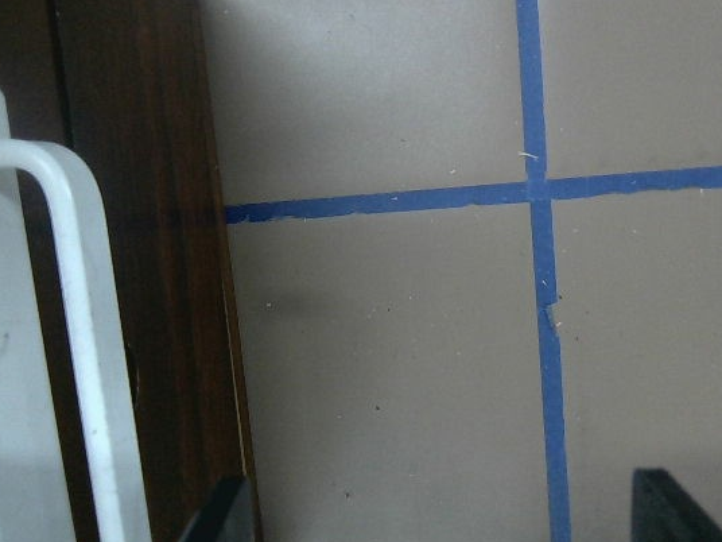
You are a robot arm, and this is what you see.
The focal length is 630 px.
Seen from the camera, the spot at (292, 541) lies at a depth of 34.7 cm.
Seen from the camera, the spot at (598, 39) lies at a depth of 27.8 cm.
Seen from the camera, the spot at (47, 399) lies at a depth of 18.7 cm.
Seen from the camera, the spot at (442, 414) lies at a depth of 31.8 cm.
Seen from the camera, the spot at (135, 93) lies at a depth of 25.1 cm.
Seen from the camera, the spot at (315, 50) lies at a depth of 30.9 cm.
